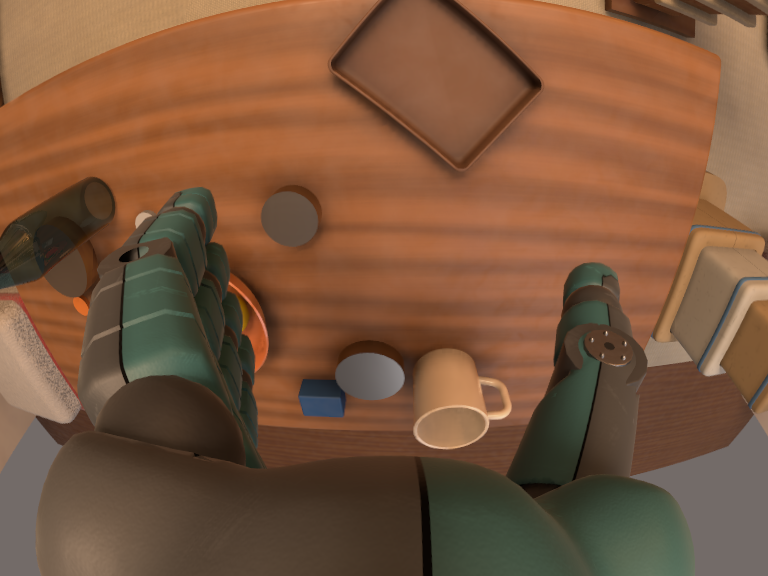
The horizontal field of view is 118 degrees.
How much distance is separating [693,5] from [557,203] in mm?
874

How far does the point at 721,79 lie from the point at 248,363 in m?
1.581

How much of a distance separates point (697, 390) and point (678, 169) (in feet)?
7.039

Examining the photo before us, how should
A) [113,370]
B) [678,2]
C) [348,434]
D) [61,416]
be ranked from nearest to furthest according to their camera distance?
[113,370], [678,2], [61,416], [348,434]

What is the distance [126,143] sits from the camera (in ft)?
1.084

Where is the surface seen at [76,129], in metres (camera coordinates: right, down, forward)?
(-0.376, -0.194, 0.315)

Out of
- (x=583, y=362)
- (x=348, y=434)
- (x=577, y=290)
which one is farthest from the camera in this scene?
(x=348, y=434)

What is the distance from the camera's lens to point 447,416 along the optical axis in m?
0.474

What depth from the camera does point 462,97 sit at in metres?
0.307

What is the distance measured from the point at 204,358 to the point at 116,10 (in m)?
1.397

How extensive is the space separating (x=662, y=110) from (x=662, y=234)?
0.512 feet

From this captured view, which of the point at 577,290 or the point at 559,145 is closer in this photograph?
the point at 577,290

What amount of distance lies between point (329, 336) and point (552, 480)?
412mm

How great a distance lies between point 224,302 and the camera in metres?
0.172

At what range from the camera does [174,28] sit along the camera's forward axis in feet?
0.879

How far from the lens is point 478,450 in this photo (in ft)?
5.992

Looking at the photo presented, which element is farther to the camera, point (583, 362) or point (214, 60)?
point (214, 60)

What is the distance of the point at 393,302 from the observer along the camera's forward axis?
0.437 metres

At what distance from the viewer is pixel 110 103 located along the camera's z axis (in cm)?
30.3

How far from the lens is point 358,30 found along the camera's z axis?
0.267 m

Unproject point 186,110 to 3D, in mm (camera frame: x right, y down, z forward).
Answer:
(-204, -183, 316)

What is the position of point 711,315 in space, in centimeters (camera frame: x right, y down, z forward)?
(73.6, 6.2, 60.5)

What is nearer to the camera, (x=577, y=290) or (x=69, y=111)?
(x=577, y=290)
